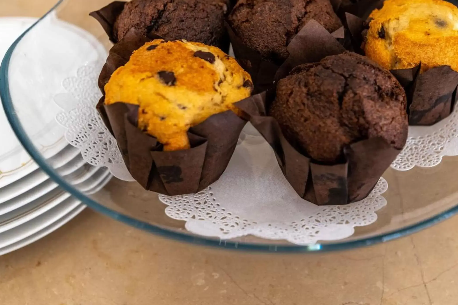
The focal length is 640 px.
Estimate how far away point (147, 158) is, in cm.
32.8
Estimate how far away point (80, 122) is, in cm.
36.5
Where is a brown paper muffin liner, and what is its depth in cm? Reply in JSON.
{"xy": [149, 148], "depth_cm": 32.4}
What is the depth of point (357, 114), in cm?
32.8
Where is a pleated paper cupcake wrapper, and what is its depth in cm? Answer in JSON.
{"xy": [317, 173], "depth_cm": 32.6}
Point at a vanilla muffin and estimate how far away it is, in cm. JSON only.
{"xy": [177, 87], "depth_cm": 33.2}
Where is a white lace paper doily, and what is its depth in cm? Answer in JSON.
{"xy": [263, 177], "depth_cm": 35.9}
